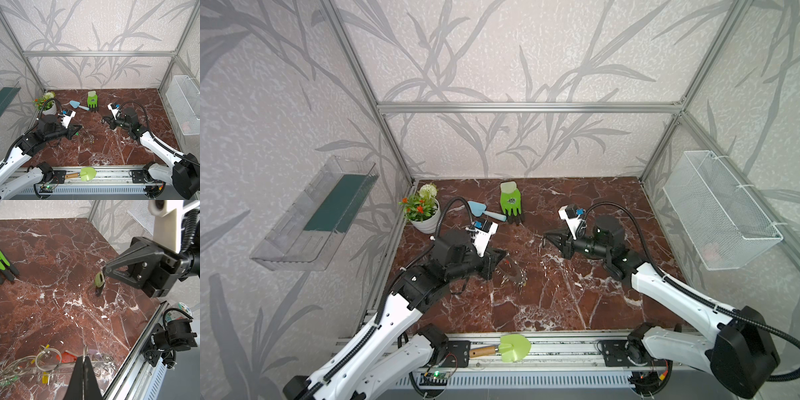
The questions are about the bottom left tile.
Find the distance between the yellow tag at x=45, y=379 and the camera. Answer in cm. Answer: 26.4
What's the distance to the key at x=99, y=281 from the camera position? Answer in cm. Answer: 20.0
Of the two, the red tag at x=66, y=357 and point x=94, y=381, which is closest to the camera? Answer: point x=94, y=381
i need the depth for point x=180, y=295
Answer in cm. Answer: 69.5
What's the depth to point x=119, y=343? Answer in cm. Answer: 43.2
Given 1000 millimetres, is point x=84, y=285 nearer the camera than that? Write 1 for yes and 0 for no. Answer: 1
